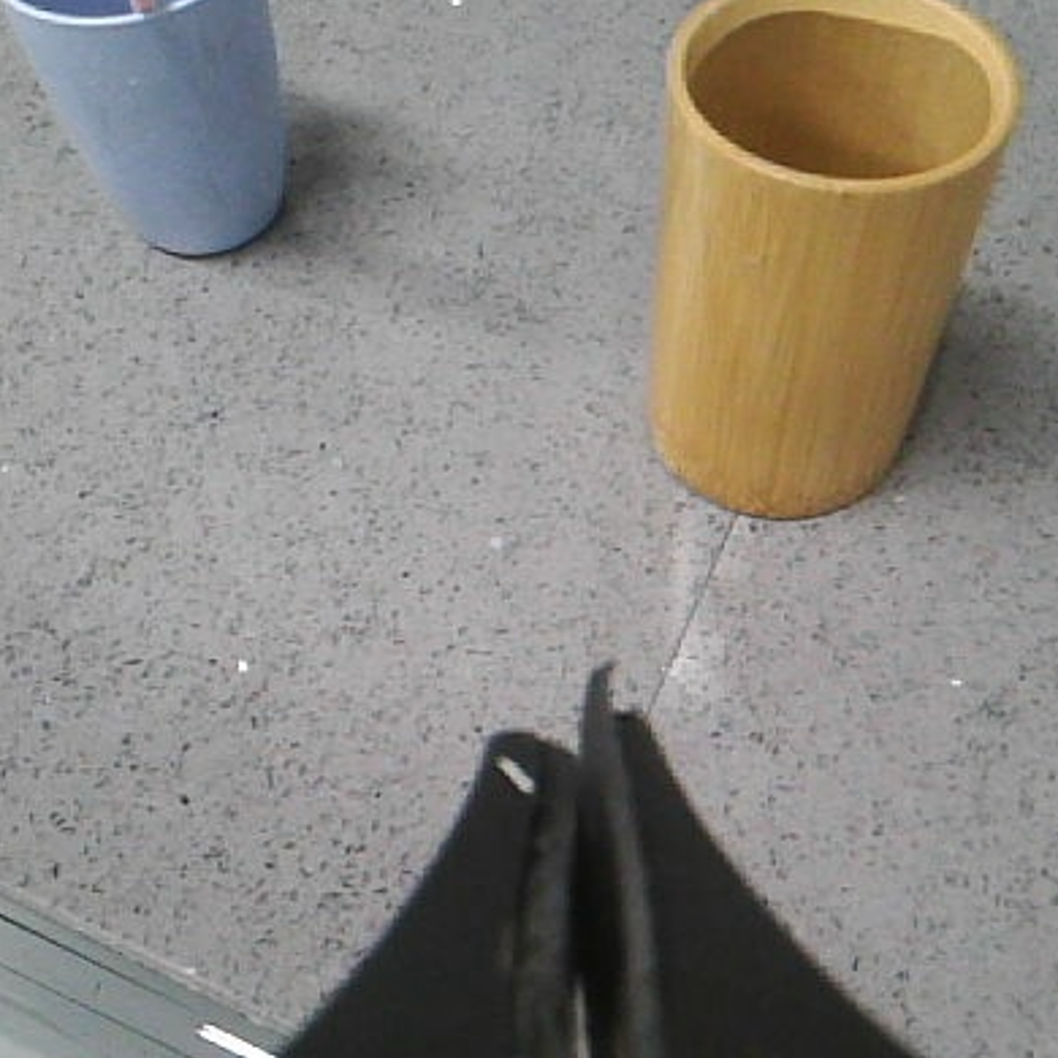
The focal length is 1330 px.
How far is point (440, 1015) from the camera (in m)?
0.07
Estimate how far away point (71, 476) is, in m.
0.41
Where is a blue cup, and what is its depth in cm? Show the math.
Pixel: (166, 93)
Opposite edges: (57, 110), (266, 6)
Span in pixels = √((266 − 57)² + (110 − 6)²) = 233 px
True span ≈ 7.1 cm
Depth = focal length × true span ÷ span in pixels = 1330 × 7.1 ÷ 233 = 40.5 cm
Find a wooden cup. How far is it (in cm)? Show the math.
Pixel: (842, 101)
Opposite edges: (662, 236), (968, 252)
Span in pixels = √((968 − 662)² + (252 − 236)²) = 306 px
True span ≈ 7.4 cm
Depth = focal length × true span ÷ span in pixels = 1330 × 7.4 ÷ 306 = 32.2 cm
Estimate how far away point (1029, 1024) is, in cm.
31.4
